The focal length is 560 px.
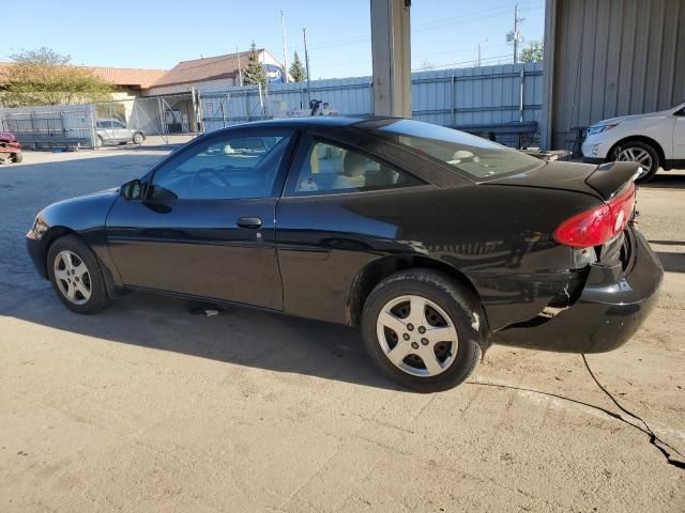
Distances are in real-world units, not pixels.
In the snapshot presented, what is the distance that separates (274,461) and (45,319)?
119 inches

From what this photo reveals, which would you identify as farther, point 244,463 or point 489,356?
point 489,356

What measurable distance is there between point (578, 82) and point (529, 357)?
40.9ft

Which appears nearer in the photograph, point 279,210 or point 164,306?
point 279,210

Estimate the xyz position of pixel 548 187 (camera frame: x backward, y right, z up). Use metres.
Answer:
(-2.94, 1.07, 0.36)

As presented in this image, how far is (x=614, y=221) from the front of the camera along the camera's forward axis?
2828mm

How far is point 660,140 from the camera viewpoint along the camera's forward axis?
966 cm

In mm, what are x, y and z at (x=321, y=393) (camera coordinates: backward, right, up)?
(-3277, -121, -798)

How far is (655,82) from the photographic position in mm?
13312

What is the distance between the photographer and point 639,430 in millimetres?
2715

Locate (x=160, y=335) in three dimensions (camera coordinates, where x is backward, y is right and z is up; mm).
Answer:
(-4262, -1377, -594)

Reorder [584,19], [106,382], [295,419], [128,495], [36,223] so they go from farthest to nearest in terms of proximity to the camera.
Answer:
1. [584,19]
2. [36,223]
3. [106,382]
4. [295,419]
5. [128,495]

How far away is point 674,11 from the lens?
12836 millimetres

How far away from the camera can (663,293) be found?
14.9 feet

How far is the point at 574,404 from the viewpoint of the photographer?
9.78 feet

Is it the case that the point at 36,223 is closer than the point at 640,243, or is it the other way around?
the point at 640,243

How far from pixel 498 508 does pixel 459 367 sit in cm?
86

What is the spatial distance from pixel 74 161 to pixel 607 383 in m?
22.4

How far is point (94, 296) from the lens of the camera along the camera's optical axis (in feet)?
15.0

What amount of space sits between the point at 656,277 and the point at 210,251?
2.68 metres

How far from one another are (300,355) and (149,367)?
999 millimetres

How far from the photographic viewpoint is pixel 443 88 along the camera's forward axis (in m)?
21.0

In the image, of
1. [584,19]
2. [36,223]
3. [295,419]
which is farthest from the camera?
[584,19]
